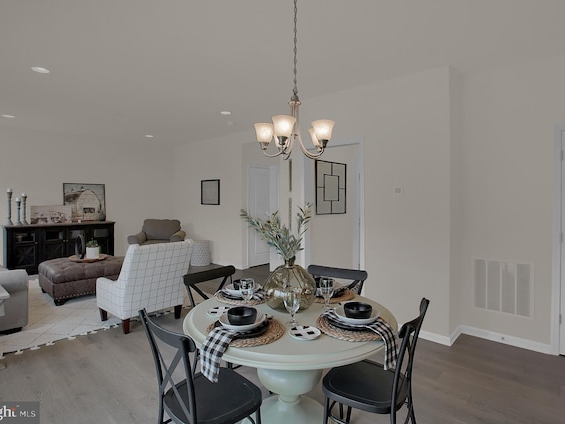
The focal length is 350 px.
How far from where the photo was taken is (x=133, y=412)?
7.50 ft

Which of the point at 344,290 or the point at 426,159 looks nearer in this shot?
the point at 344,290

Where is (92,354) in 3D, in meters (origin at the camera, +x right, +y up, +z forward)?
(-1.68, -1.26, 3.12)

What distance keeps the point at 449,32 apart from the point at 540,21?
1.95 feet

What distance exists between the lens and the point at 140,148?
7682mm

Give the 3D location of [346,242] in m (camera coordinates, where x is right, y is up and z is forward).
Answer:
(1.06, -0.50, 5.70)

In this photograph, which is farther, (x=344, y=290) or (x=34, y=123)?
(x=34, y=123)

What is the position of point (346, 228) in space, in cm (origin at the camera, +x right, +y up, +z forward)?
(106, -27, 571)

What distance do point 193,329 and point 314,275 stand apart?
53.4 inches

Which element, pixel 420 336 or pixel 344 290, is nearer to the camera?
pixel 344 290

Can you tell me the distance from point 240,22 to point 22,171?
567cm

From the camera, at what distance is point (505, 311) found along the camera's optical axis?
10.8 feet

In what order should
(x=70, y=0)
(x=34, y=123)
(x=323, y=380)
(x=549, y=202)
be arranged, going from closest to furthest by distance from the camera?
(x=323, y=380)
(x=70, y=0)
(x=549, y=202)
(x=34, y=123)

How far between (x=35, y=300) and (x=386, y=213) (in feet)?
15.1

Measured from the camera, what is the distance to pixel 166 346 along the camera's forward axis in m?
3.28

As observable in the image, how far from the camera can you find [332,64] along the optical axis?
320cm

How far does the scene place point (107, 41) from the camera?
281cm

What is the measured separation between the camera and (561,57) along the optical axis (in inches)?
116

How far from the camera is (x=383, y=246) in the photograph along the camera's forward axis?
12.1 ft

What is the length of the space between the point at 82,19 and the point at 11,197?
4943mm

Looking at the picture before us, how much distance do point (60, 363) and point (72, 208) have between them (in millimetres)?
4563

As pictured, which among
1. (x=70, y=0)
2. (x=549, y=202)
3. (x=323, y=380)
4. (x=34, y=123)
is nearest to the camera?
(x=323, y=380)

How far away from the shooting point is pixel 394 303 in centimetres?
362
